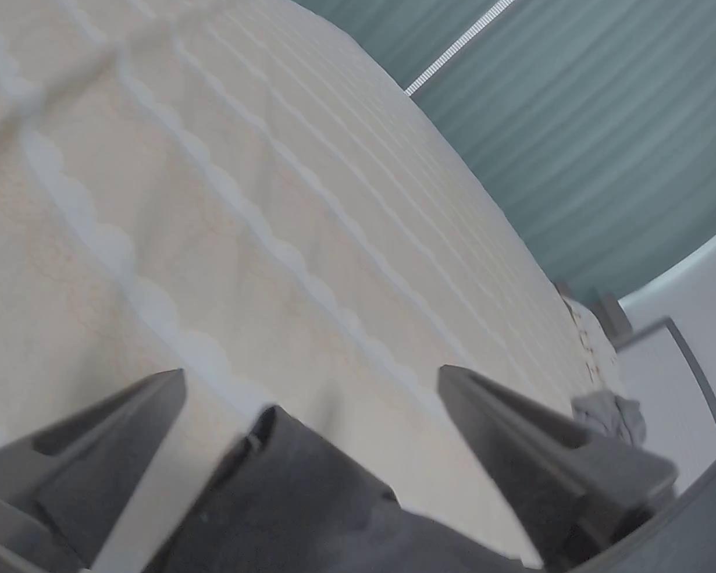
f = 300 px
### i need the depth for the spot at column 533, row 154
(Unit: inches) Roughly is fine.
50 inches or so.

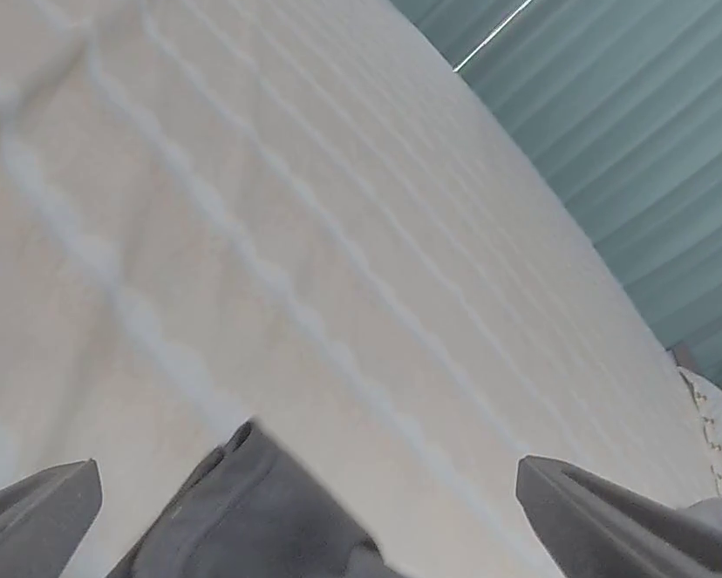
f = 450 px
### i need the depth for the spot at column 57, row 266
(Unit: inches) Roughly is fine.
6 inches or so.

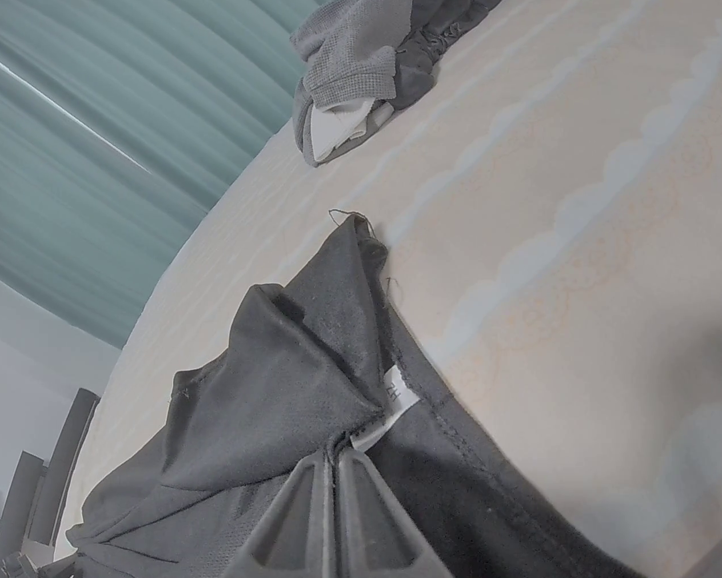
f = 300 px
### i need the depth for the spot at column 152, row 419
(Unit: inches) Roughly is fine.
11 inches or so.

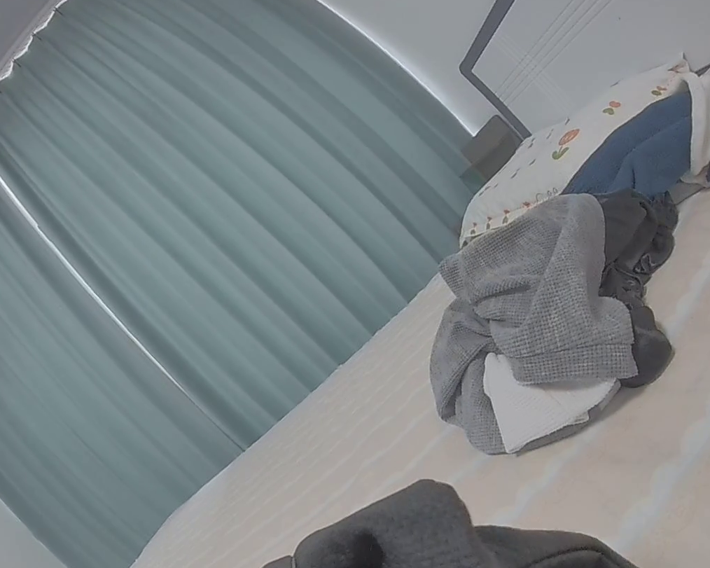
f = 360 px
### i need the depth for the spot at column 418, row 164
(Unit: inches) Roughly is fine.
62 inches or so.

